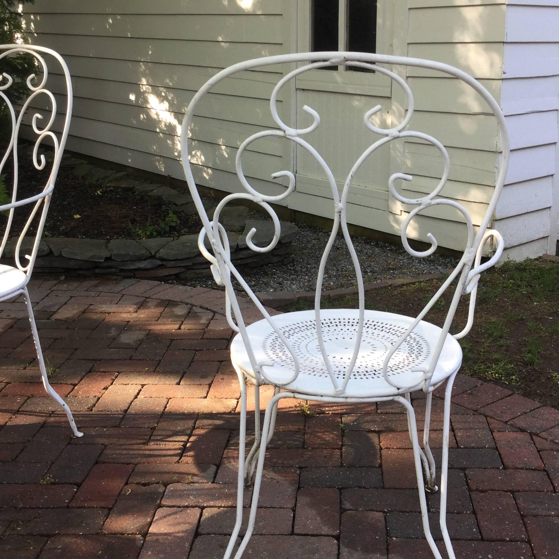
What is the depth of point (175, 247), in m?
4.367
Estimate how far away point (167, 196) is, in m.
6.195
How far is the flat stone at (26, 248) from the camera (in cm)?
439.5
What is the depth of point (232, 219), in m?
5.348
